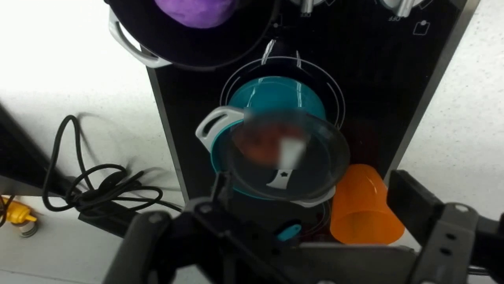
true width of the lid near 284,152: 11.8 cm.
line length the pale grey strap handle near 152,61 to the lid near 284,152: 12.9 cm.
